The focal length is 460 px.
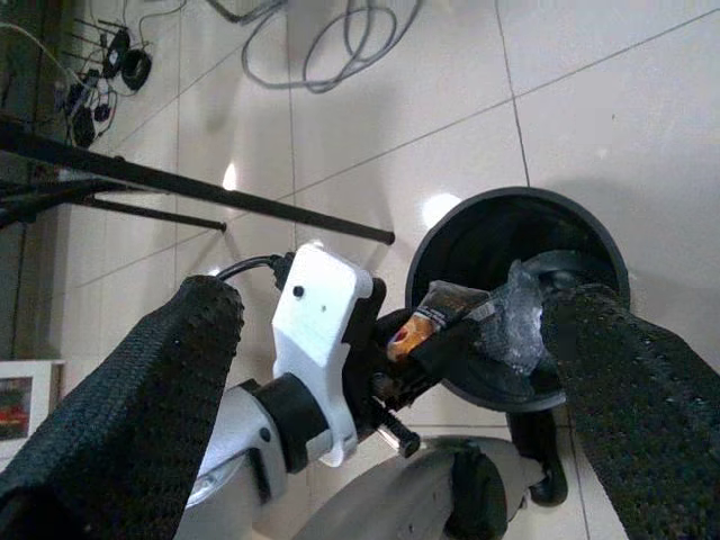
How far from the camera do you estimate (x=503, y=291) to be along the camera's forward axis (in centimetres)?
64.7

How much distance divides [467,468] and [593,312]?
362 millimetres

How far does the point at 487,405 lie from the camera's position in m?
0.487

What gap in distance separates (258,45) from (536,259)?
96.6 cm

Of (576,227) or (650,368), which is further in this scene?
(576,227)

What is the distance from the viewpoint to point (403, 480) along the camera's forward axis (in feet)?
1.134

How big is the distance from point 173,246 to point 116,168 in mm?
934

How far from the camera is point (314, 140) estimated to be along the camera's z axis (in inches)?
41.30

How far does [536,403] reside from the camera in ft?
1.463

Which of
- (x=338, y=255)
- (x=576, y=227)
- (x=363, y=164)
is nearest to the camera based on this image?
(x=338, y=255)

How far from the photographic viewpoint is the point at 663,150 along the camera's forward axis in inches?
24.77

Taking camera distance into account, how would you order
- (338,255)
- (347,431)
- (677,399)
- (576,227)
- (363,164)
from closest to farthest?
(677,399), (338,255), (347,431), (576,227), (363,164)

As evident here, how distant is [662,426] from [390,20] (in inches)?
40.71

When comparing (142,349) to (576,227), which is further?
(576,227)

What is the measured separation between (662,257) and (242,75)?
1.099 meters

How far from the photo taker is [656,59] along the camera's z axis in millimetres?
647

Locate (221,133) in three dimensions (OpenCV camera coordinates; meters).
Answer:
(-0.390, -0.376, 1.285)

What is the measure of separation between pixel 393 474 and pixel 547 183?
21.24 inches

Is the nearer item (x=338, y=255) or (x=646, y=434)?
(x=646, y=434)

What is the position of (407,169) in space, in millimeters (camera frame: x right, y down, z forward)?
(96, -188, 884)

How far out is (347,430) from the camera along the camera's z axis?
0.271 metres

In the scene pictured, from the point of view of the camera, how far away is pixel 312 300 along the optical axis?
234 millimetres

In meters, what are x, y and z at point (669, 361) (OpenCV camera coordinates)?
(0.048, 0.015, 0.069)
